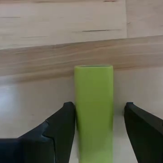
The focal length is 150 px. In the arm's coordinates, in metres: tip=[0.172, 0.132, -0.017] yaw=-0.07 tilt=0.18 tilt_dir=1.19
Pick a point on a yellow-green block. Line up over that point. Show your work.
Yellow-green block: pixel (94, 113)
Going straight down, the gripper lands at: (100, 108)
Gap right in the image ≈ -0.006 m
Gap up in the image ≈ 0.003 m
Image right, in the arm's axes = (cos(yaw), sin(yaw)) = (cos(-0.07), sin(-0.07)) = (0.998, -0.070)
Image up, in the arm's axes = (-sin(yaw), cos(yaw)) = (0.070, 0.998)
Move = gap right × image right + gap up × image up = -0.006 × (0.998, -0.070) + 0.003 × (0.070, 0.998) = (-0.006, 0.003) m
Target = tip + move = (0.172, 0.132) + (-0.006, 0.003) = (0.166, 0.135) m
Length of the move = √((-0.006)² + 0.003²) = 0.007 m
Lined up before the move (within 0.02 m)? 0.007 < 0.02, so yes
